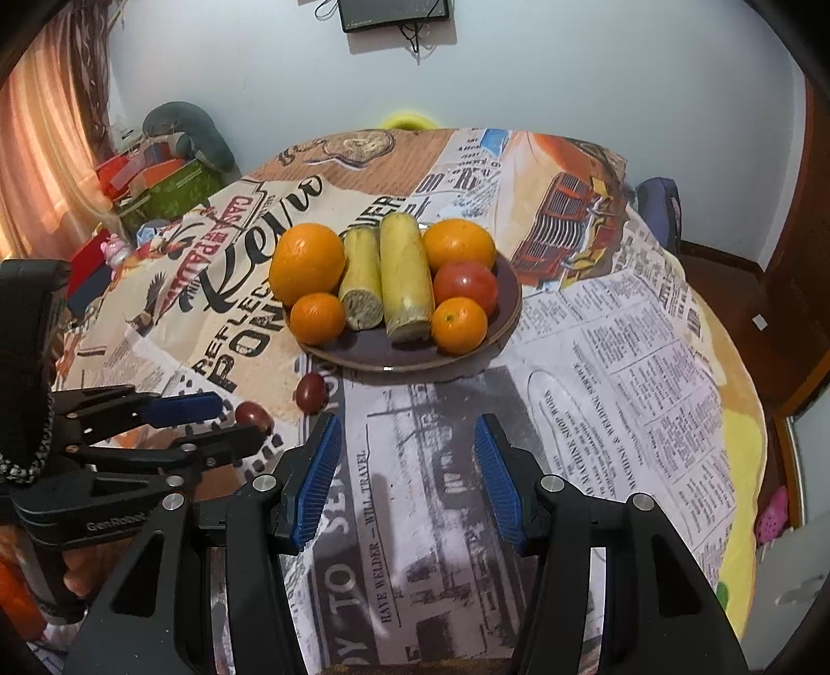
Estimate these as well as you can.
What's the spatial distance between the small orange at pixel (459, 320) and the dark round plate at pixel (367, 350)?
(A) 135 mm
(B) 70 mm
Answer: B
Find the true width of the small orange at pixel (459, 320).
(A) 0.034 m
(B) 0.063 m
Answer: A
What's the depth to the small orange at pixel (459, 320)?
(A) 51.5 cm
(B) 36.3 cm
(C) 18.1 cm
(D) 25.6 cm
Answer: C
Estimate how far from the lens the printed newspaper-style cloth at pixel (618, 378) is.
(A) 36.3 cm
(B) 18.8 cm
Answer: B
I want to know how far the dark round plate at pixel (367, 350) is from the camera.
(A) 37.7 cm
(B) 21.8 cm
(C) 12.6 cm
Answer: B
